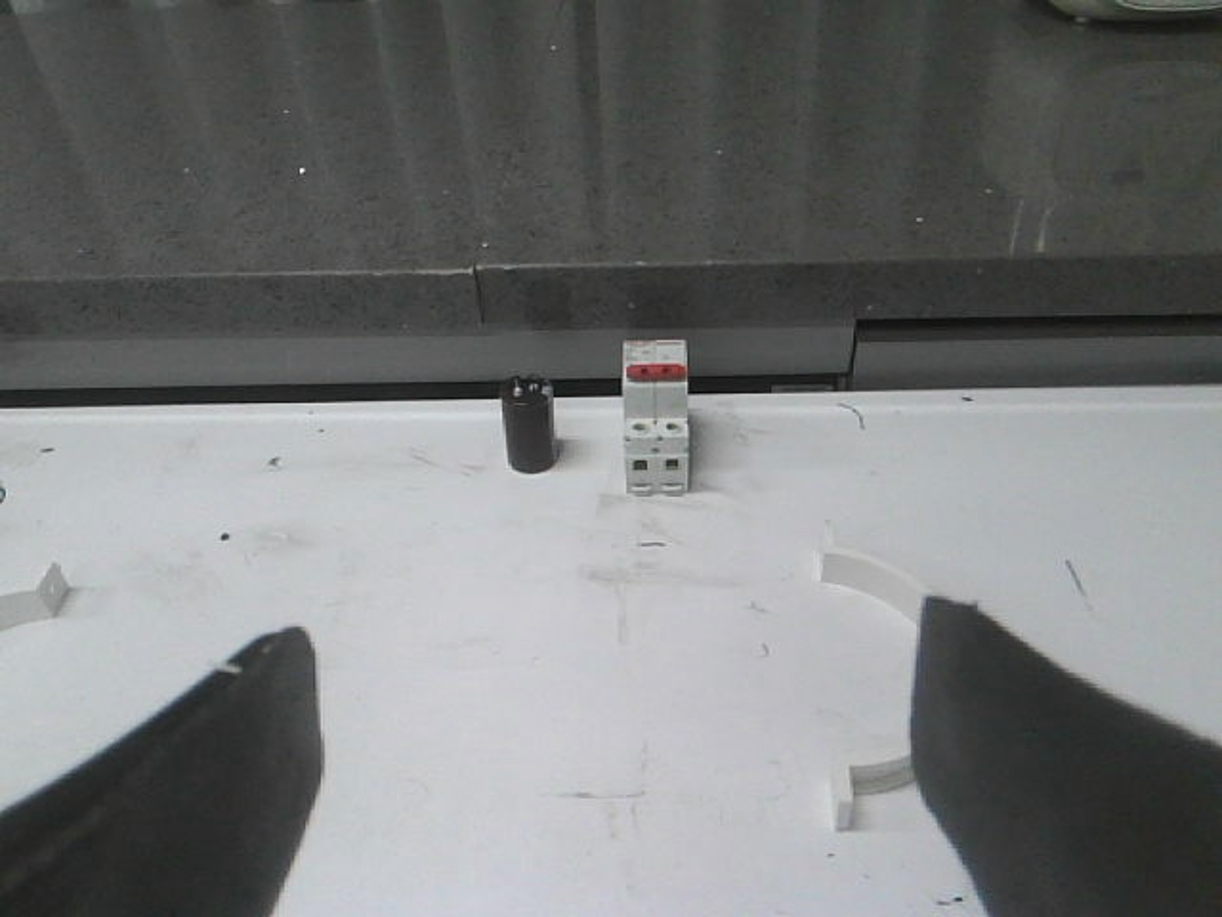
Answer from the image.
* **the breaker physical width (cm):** 3.3
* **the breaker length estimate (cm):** 8.4
